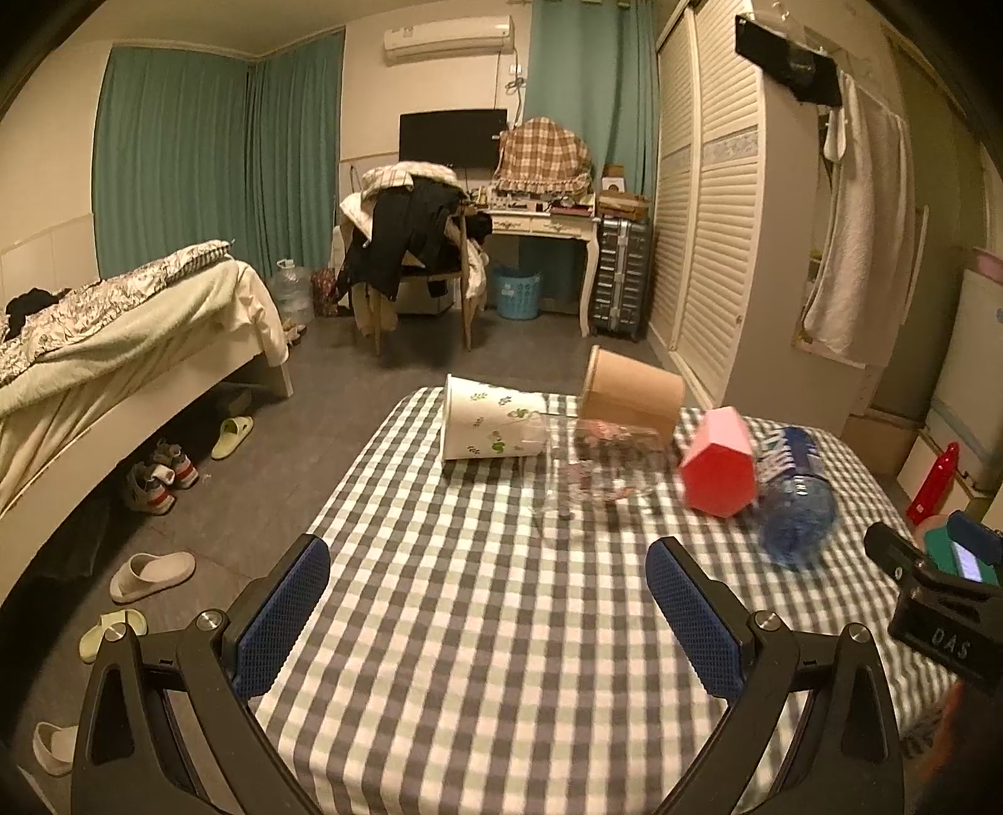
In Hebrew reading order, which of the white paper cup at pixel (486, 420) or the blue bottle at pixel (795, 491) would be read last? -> the white paper cup
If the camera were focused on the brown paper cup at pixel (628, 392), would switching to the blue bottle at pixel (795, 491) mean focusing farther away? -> no
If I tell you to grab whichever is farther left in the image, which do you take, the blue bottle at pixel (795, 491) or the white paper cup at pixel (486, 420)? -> the white paper cup
